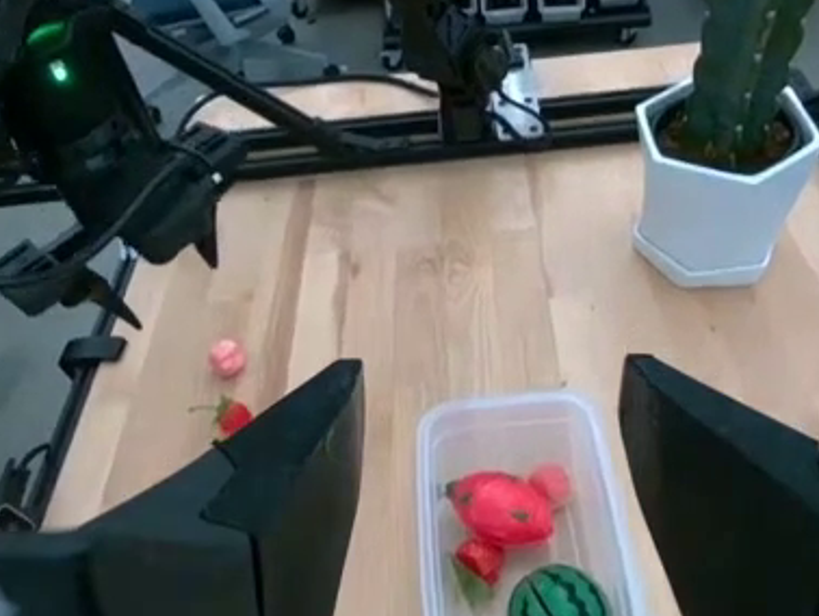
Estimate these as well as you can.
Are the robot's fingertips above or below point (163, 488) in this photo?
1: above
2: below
1
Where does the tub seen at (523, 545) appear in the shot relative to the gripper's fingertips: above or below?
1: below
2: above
1
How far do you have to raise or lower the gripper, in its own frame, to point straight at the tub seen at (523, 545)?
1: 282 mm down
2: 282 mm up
1
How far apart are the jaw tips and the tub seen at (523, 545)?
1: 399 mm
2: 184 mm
1
